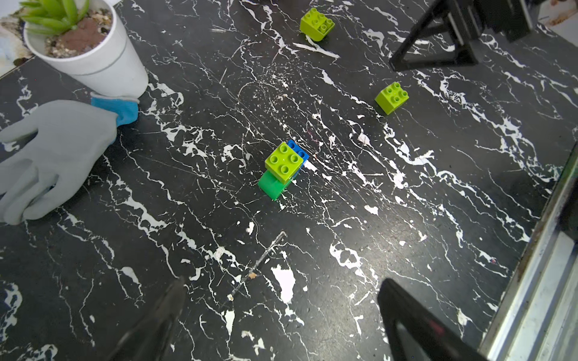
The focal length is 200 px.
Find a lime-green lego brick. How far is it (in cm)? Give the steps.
Position in the image: (392, 97)
Edge pixels: (384, 88), (399, 106)
Span in pixels = √((399 − 384)² + (106 − 88)²) = 23 px
True span ≈ 3.2 cm
Distance from the camera = focal length × true span / span in pixels = 200 × 3.2 / 23 = 27.8 cm
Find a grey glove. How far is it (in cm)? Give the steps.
Position in the image: (75, 127)
Edge pixels: (58, 100), (58, 206)
Span in pixels = 206 − 100 = 106 px
True span ≈ 12.5 cm
Distance from the camera = focal length × true span / span in pixels = 200 × 12.5 / 106 = 23.6 cm
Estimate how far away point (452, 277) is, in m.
0.258
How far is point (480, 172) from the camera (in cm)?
29.6
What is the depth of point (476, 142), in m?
0.308
